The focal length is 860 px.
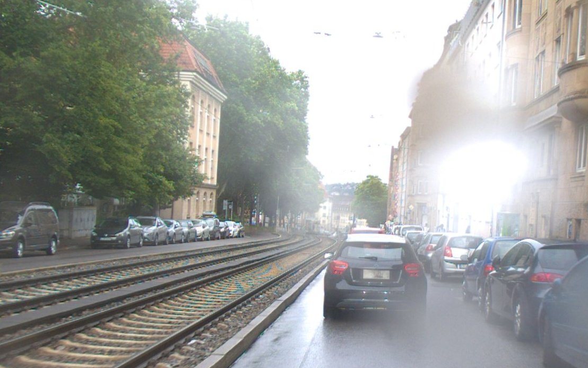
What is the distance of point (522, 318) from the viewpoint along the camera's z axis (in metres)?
12.2

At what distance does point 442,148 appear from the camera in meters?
74.2

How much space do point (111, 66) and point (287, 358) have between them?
115 ft

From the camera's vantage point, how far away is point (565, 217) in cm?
2839

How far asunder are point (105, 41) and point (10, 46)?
4298 millimetres

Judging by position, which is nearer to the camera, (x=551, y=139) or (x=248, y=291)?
(x=248, y=291)

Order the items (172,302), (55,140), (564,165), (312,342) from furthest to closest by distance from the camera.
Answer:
(55,140) → (564,165) → (172,302) → (312,342)

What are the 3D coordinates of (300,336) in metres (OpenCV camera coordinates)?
(0.08, 2.06, 12.12)

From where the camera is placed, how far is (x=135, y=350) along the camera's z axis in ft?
35.1

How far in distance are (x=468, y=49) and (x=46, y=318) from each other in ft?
181

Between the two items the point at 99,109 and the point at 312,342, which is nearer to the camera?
the point at 312,342

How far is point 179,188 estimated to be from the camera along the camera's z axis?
64731 mm

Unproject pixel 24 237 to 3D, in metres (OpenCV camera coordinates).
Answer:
(-9.05, 1.75, 29.97)

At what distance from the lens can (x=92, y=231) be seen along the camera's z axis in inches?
1977

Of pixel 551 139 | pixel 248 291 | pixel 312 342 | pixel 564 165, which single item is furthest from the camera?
pixel 551 139

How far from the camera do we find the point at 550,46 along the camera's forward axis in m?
33.1

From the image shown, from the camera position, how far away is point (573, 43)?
26.5 meters

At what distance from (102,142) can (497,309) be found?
28851mm

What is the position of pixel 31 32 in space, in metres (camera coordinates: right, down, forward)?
(-11.75, -6.43, 40.33)

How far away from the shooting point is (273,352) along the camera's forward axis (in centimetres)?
1051

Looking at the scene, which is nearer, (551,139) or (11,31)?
(551,139)

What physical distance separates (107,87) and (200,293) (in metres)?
20.3

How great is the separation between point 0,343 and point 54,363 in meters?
1.34
